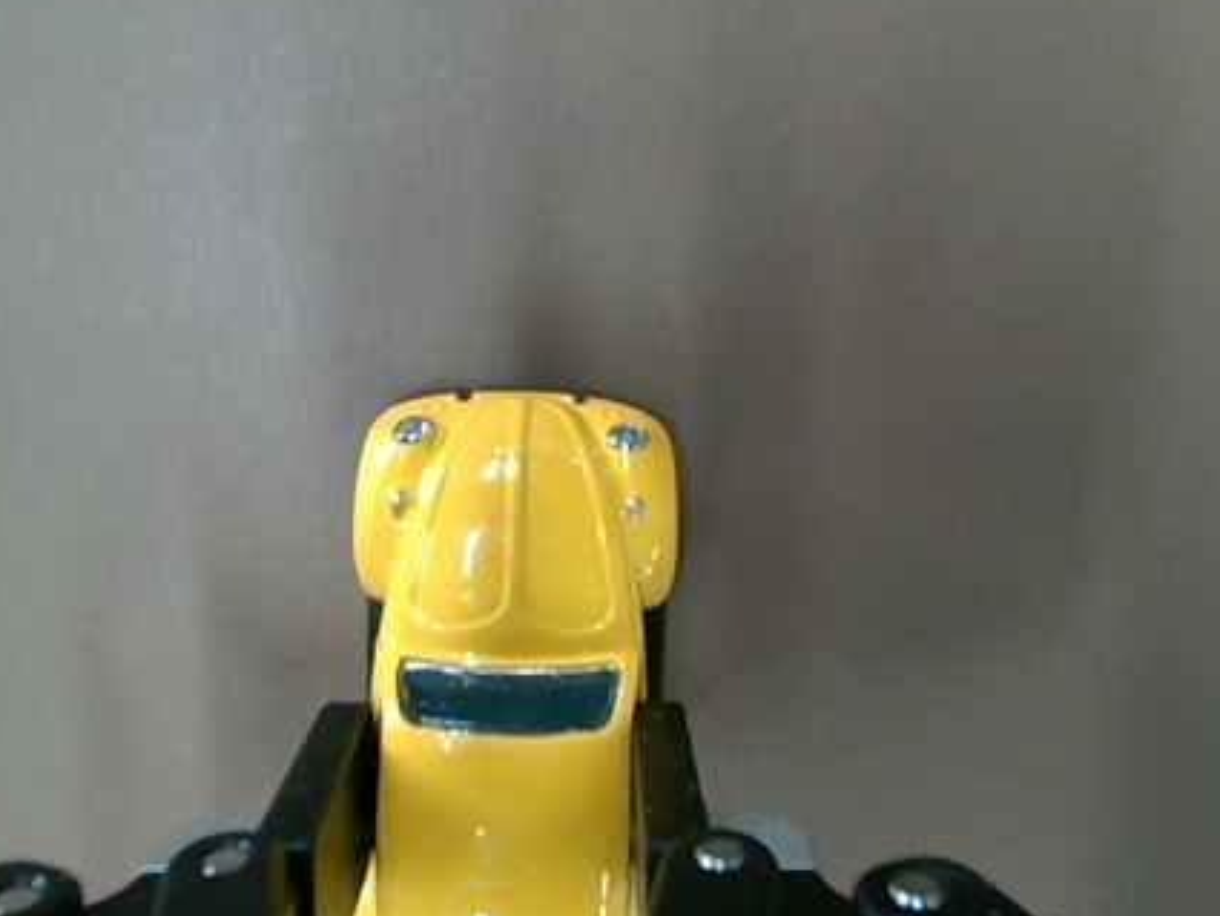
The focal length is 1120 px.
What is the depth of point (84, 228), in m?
0.167
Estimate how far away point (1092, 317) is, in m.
0.170
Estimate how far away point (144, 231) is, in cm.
16.7
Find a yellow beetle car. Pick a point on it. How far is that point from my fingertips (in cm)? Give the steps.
Where the fingertips would meet: at (498, 763), depth ≈ 16.4 cm
Yellow beetle car: at (518, 544), depth ≈ 15.3 cm
Forward = object depth - fingertip depth = 15.3 - 16.4 = -1.1 cm
Right of the fingertips ≈ 0.3 cm
Down from the fingertips ≈ -3.5 cm
Straight-line distance = sqrt(forward^2 + right^2 + down^2) = sqrt((-1.1)^2 + 0.3^2 + (-3.5)^2) = 3.7 cm
